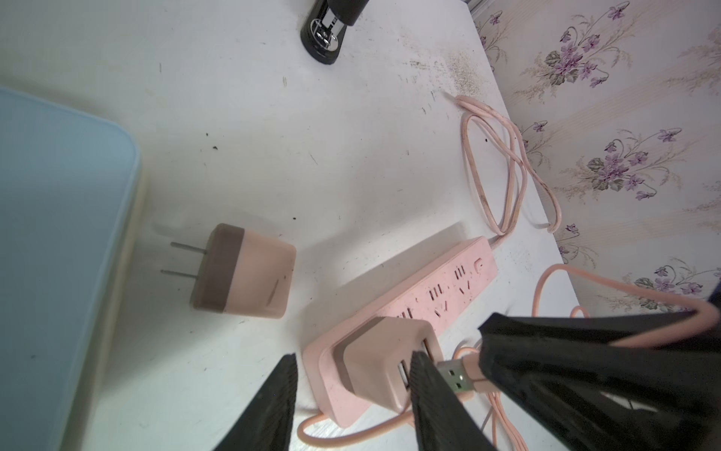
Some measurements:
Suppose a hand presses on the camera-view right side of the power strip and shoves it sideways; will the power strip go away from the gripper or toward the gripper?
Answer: Toward the gripper
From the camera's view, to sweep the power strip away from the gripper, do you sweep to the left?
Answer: No
